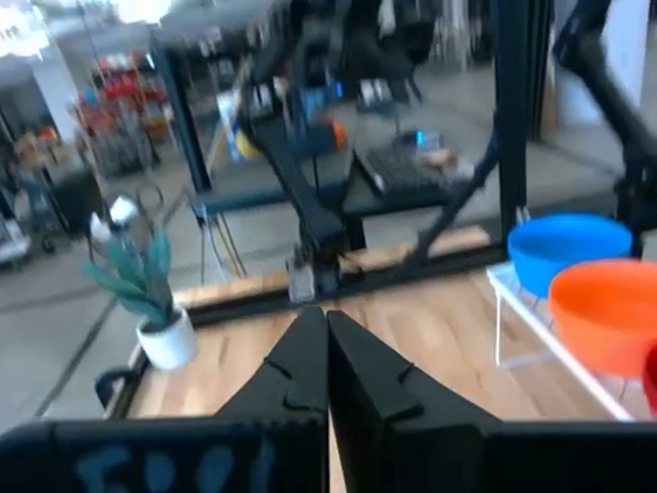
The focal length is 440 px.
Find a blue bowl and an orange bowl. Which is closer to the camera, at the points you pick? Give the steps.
Blue bowl: at (561, 240), depth ≈ 53.4 cm
Orange bowl: at (628, 303), depth ≈ 42.0 cm
Depths: 42.0 < 53.4
Closer to the camera: orange bowl
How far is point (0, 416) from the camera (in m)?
2.038
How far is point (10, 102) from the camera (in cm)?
416.7
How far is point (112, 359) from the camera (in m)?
2.213
